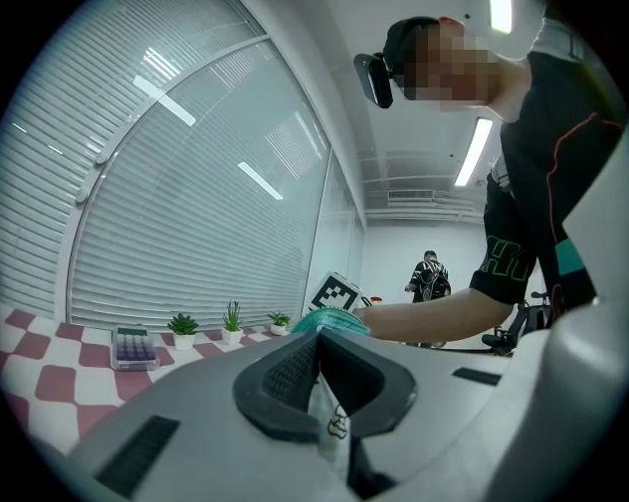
Prompt: How far from the camera would you say the spot at pixel x=234, y=223 is, in m?
Response: 0.529

Prompt: Can you tell how far the spot at pixel x=289, y=197 is from the camera, in m?
Response: 0.805

Prompt: how far away is the spot at pixel x=242, y=251 from the camera in this shot
In m, please.
Response: 0.569

Prompt: The spot at pixel x=425, y=210 closer than the spot at pixel x=394, y=222?
Response: yes

Prompt: How far away from the viewer does the spot at pixel x=318, y=237 sit, in m?
Response: 1.139

Prompt: Say the depth of the spot at pixel x=333, y=247. In m, please.
Response: 1.441

Prompt: Let me check the distance from the spot at pixel x=289, y=197 to the spot at pixel x=318, y=237. In m, please.
Response: 0.424

